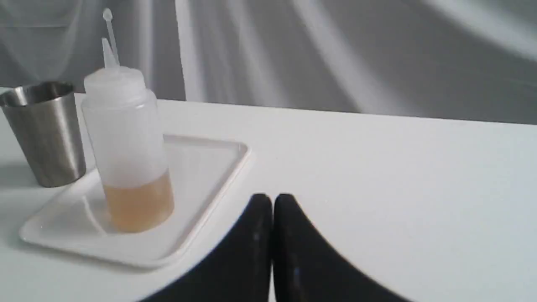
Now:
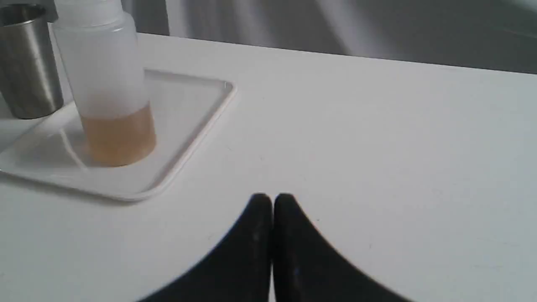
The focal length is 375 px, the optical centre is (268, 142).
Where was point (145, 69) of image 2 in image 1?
[164, 136]
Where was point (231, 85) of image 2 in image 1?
[246, 147]
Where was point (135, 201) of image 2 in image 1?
[154, 268]
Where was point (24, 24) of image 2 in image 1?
[54, 101]
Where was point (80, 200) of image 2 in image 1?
[101, 268]
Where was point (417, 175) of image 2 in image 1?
[432, 234]
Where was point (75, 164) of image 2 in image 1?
[96, 231]
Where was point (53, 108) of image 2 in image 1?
[77, 176]
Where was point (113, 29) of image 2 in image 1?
[136, 106]
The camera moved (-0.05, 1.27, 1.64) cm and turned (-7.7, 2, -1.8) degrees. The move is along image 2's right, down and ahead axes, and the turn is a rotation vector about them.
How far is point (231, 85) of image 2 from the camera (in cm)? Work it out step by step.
Match in image 1: (246, 147)
Lens distortion: small
Corrected for the turn = (246, 147) rotated by (7.7, -2, 1.8) degrees = (233, 95)
Disparity in y = 95 - 85 = 10 px
Pixels from centre = 95 - 142 = -47 px
Depth = (focal length · move down - pixels from centre · move ahead) / disparity = (375 · 1.27 - (-47) · 1.64) / 10 = (476.25 - (-77.08)) / 10 = 553.33 / 10 = 55.3 cm
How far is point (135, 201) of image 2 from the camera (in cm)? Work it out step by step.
Match in image 1: (154, 268)
Lens distortion: small
Corrected for the turn = (154, 268) rotated by (7.7, -2, 1.8) degrees = (141, 211)
Disparity in y = 211 - 201 = 10 px
Pixels from centre = 211 - 142 = 69 px
Depth = (focal length · move down - pixels from centre · move ahead) / disparity = (375 · 1.27 - 69 · 1.64) / 10 = (476.25 - 113.16) / 10 = 363.09 / 10 = 36.3 cm
